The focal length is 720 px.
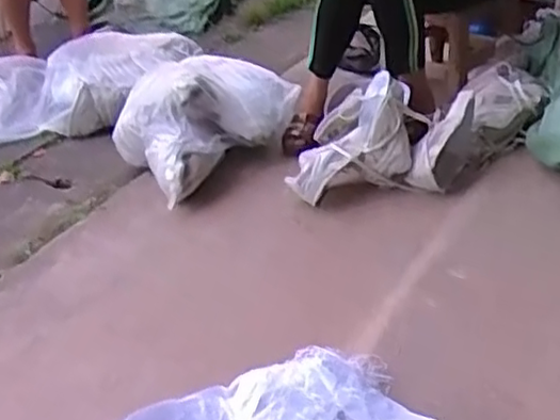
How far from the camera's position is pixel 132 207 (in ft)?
5.563

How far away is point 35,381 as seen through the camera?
3.896 ft

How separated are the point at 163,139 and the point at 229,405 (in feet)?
2.417

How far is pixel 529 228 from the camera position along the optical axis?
1421 mm

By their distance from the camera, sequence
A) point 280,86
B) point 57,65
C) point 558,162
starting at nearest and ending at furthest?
point 558,162 < point 280,86 < point 57,65

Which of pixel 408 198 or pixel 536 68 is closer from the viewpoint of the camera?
pixel 408 198

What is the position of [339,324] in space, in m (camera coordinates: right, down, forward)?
(0.113, 0.218, 1.365)

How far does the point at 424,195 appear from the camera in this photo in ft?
5.470

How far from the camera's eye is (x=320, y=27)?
1817mm

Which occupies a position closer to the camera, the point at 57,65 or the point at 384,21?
the point at 384,21

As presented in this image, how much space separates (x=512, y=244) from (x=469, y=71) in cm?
76.9

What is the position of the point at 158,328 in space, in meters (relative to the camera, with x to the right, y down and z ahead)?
(-0.221, 0.216, 1.295)

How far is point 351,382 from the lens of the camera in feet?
3.482

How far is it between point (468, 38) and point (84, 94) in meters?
1.123

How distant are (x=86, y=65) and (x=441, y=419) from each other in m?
1.599

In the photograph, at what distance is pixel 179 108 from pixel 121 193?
0.897ft

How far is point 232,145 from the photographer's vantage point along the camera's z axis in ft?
6.147

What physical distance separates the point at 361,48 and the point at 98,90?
86.8 centimetres

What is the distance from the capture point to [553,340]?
1175 millimetres

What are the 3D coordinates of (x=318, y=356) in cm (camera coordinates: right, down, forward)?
(5.8, 22.2, 108.6)

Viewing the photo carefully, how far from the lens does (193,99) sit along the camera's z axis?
169.1 centimetres

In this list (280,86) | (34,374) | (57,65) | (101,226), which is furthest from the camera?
(57,65)

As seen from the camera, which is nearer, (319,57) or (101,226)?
(101,226)
